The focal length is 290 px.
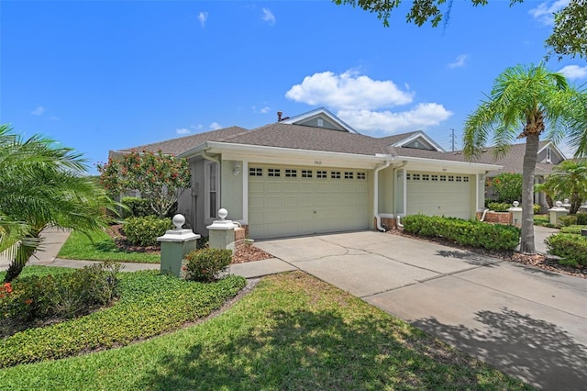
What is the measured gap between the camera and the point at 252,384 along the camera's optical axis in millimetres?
2660

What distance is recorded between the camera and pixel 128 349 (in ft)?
10.7

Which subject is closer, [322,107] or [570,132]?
[570,132]

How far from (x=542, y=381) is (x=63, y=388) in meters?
4.48

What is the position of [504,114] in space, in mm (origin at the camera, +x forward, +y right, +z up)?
(7508, 5452, 2093)

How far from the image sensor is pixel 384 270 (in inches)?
257

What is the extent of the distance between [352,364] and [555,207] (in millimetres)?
18806

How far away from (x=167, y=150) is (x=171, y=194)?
821cm

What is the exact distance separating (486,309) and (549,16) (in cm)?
504

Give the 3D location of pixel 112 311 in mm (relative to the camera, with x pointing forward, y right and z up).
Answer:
(4043, -2516, -1611)

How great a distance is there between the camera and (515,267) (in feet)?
23.2

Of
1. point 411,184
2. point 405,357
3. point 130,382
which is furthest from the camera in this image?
point 411,184

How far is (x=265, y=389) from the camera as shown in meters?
2.59

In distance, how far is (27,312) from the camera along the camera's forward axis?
3.87m

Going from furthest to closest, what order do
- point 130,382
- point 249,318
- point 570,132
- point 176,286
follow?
1. point 570,132
2. point 176,286
3. point 249,318
4. point 130,382

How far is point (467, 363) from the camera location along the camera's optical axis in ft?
10.2

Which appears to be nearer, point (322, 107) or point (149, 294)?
point (149, 294)

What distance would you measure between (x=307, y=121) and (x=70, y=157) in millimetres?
11018

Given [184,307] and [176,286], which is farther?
[176,286]

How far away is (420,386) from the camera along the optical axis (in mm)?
2668

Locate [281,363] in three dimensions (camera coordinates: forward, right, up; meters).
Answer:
(2.99, -0.13, -1.73)

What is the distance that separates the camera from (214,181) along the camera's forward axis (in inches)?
379

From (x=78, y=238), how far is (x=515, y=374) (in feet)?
41.6
